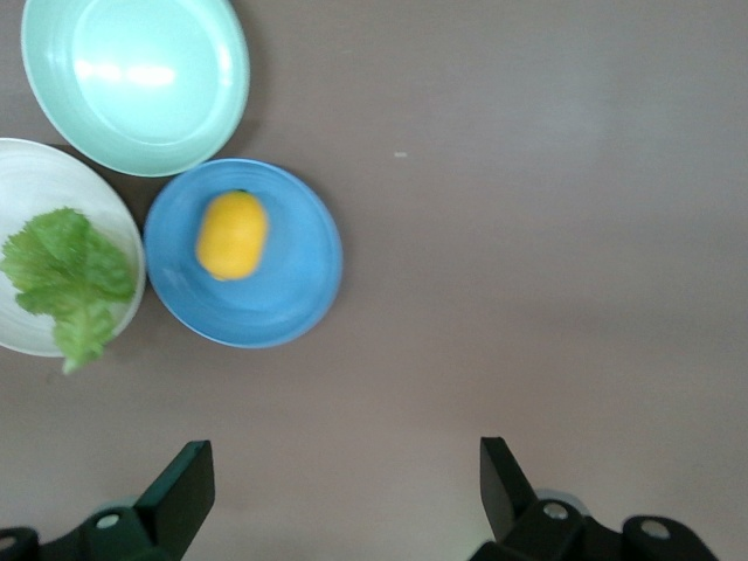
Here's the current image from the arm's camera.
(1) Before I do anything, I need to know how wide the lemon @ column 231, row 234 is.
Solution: Approximately 59 mm
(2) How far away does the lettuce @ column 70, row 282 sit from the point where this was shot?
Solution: Approximately 437 mm
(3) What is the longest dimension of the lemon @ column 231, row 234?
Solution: Approximately 86 mm
